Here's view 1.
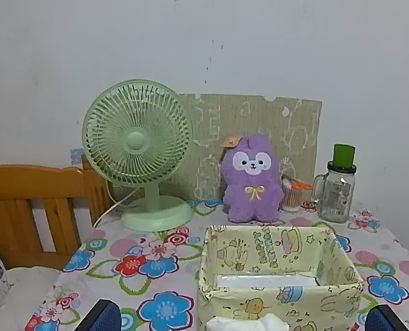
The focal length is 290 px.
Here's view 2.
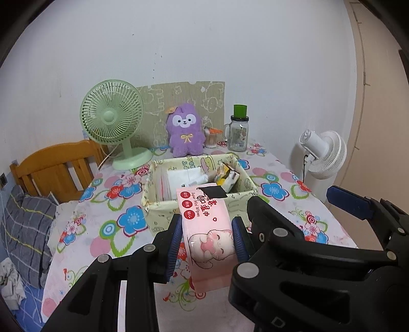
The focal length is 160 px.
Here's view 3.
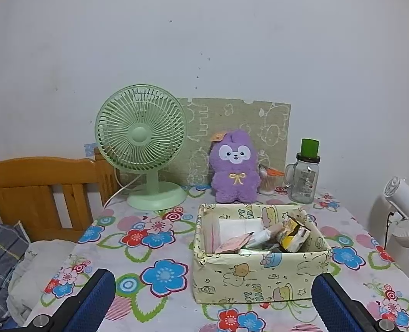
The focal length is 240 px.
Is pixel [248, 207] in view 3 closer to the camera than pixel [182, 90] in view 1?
yes
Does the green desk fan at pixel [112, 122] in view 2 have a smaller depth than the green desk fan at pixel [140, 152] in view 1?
yes
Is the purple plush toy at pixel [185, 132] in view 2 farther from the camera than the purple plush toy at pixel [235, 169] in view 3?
no
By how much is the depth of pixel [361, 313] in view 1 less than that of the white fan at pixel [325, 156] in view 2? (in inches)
11.6 in
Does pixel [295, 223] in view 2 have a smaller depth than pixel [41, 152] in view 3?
yes
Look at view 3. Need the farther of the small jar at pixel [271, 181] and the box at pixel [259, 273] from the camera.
the small jar
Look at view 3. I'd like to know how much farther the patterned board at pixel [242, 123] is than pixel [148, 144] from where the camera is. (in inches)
8.6 in
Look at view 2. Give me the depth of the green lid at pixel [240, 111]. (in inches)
21.6 in
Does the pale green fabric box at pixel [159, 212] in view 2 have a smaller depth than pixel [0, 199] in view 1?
yes
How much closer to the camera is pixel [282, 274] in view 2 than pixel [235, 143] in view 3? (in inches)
25.9 in
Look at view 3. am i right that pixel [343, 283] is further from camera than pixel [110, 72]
no
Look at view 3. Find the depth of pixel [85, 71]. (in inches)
26.8 in
